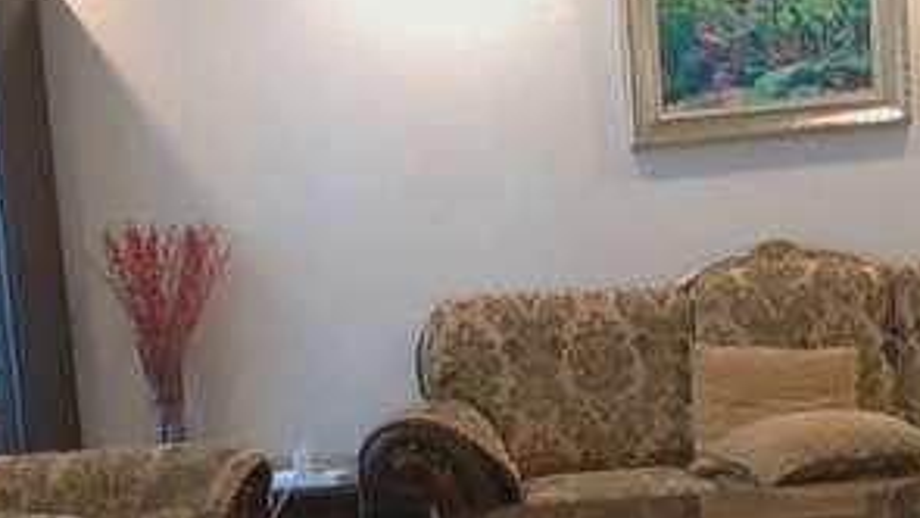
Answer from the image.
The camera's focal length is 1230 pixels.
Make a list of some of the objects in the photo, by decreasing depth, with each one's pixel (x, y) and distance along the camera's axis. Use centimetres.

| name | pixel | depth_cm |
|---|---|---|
| red dried flower | [163, 279] | 387.1 |
| beige throw pillow | [734, 388] | 334.6 |

